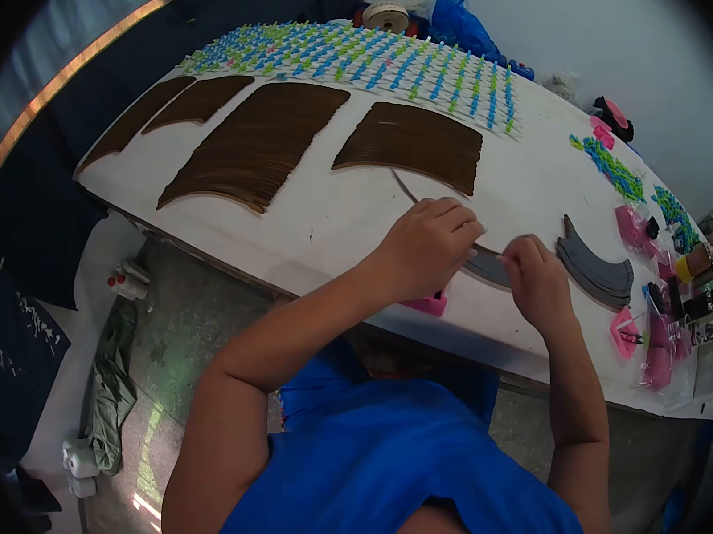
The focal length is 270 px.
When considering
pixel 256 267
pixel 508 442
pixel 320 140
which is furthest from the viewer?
pixel 508 442

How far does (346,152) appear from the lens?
1.797 ft

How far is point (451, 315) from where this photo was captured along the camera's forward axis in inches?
17.10

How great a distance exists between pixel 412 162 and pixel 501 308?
1.115ft

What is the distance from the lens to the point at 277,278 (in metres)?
0.495

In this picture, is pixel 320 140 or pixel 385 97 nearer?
pixel 320 140

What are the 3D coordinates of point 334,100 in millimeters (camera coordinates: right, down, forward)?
(-62, -439, 621)

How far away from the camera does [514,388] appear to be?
797 mm

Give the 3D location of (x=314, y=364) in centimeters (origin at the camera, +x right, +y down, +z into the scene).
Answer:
(-9.2, 21.0, 56.1)

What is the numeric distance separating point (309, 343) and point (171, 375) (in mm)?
1152

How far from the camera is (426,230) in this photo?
28.2 centimetres

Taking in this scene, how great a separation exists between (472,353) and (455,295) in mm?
116

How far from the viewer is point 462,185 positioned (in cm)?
52.2

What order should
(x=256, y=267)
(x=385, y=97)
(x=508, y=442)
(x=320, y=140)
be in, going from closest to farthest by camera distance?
1. (x=256, y=267)
2. (x=320, y=140)
3. (x=385, y=97)
4. (x=508, y=442)

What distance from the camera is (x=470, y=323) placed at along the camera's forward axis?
43.0 cm

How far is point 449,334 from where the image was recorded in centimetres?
43.8

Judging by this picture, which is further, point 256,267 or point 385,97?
point 385,97

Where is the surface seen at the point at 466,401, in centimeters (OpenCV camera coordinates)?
(35.7, 43.8, 75.9)

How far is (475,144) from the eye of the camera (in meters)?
0.577

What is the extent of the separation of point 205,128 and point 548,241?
92.4 cm

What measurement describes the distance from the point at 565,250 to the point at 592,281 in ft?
0.311

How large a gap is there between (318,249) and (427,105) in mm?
522
